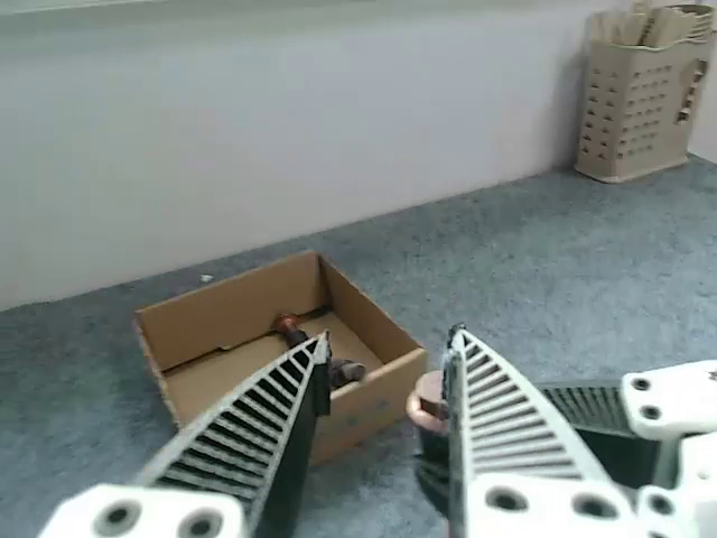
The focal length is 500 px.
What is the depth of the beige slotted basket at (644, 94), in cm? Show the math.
Actual size ≈ 14.4 cm
Edges: (585, 93), (697, 107)
Apparent size = √((697 − 585)² + (107 − 93)²) = 113 px
Depth = focal length × actual size ÷ apparent size = 500 × 14.4 ÷ 113 = 63.7 cm
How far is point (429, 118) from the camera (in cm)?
56.4
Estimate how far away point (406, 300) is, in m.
0.45
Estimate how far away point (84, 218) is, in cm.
46.1
